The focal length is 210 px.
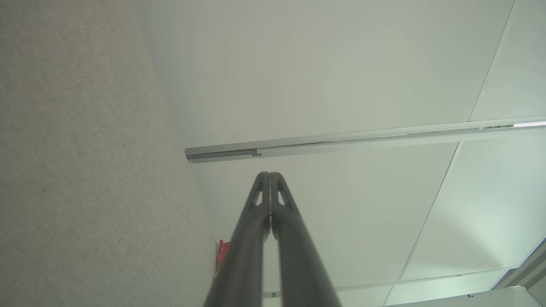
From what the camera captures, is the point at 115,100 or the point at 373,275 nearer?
the point at 115,100

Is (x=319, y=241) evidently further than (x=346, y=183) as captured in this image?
Yes

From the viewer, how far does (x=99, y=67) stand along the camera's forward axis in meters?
0.20

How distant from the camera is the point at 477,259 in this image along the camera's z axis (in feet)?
4.12

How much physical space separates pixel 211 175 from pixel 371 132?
605 mm

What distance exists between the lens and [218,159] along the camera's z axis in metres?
0.76

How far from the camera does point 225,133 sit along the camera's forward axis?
0.70 m

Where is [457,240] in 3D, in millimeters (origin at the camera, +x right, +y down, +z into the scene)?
(1029, 442, 1126)

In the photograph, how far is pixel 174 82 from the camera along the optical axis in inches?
23.36

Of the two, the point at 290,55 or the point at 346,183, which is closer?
the point at 290,55

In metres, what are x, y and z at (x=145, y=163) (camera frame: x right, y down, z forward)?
(-0.166, 0.002, 0.265)

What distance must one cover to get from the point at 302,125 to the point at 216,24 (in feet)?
1.26

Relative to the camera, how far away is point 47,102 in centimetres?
14.6

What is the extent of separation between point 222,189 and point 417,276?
4.523ft

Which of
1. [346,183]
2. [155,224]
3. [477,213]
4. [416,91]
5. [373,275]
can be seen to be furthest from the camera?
[373,275]

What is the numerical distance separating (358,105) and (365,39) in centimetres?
19.5

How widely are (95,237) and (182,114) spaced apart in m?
0.53

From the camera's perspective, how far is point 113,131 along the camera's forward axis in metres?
0.21

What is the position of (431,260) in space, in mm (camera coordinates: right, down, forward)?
(939, 591, 1207)

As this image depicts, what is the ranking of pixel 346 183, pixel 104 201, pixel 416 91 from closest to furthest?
pixel 104 201 < pixel 416 91 < pixel 346 183

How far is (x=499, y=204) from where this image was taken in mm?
1000

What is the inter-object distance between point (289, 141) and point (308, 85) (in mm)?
199

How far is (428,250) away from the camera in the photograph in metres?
1.15
